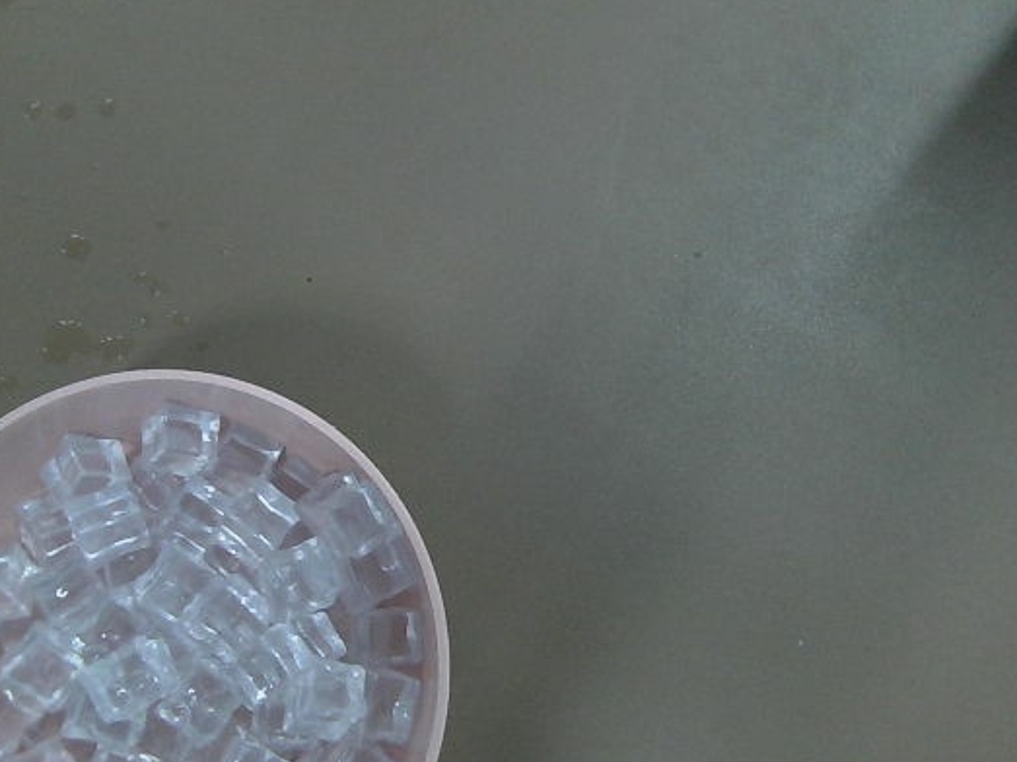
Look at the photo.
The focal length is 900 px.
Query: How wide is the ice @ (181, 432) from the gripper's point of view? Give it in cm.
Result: Probably around 2.6 centimetres.
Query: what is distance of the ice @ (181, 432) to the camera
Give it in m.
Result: Its depth is about 0.333 metres.
